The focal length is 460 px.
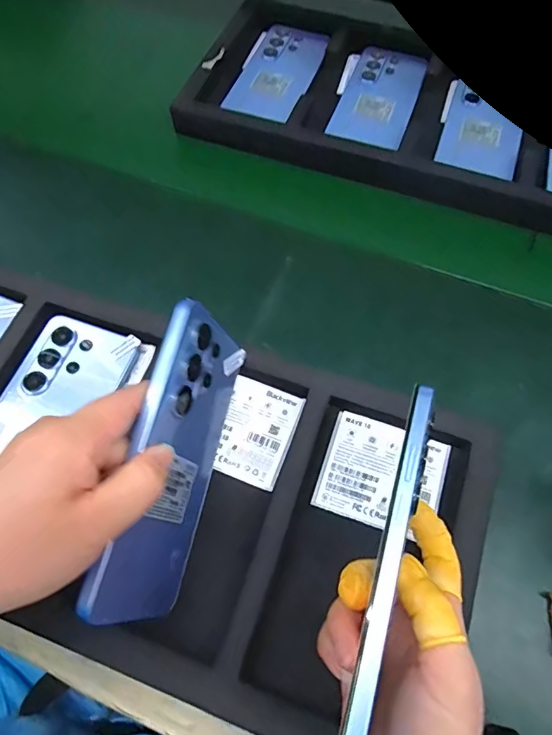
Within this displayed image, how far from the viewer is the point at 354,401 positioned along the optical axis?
33.2cm

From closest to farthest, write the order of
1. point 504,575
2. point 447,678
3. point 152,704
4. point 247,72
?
point 447,678
point 152,704
point 504,575
point 247,72

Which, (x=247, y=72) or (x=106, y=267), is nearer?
(x=106, y=267)

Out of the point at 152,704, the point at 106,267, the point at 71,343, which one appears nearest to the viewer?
the point at 152,704

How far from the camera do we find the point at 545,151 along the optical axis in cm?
47.3

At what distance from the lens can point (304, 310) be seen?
39.0cm

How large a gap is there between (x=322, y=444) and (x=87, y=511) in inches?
6.97

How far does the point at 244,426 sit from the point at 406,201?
10.98 inches

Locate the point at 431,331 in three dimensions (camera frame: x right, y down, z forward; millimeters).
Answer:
(132, -30, 389)

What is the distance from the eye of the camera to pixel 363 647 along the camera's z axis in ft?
0.609

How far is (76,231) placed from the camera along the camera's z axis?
1.466 ft

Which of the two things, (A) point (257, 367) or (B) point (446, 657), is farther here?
(A) point (257, 367)

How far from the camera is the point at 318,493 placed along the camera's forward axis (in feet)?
1.048

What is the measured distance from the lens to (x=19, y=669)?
428 millimetres

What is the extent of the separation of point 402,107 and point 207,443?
16.78 inches

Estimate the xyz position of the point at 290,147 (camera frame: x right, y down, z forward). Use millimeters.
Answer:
(14, -218, 454)

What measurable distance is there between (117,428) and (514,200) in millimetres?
403

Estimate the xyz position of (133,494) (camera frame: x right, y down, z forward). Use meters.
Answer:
(-0.065, 0.058, 0.210)

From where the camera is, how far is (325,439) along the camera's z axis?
13.16 inches

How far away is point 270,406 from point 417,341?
5.41 inches

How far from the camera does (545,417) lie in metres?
0.354

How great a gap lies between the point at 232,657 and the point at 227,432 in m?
0.139

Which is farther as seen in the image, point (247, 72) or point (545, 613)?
point (247, 72)
